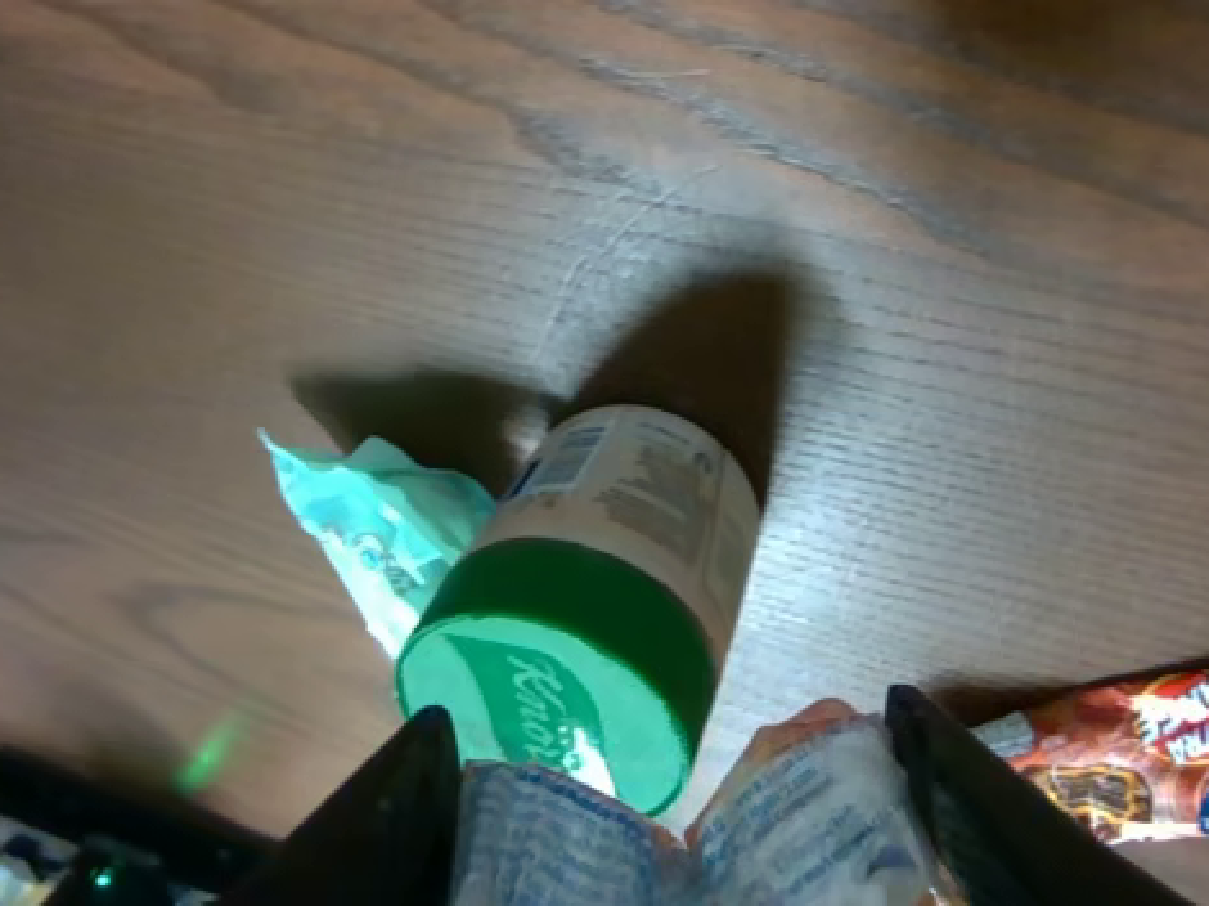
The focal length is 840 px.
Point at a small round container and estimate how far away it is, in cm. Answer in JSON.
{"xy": [567, 647], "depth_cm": 15.3}
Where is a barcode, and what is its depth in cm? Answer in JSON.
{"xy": [562, 467], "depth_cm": 19.3}
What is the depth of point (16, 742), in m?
0.447
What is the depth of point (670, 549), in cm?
17.7
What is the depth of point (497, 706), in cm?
16.6
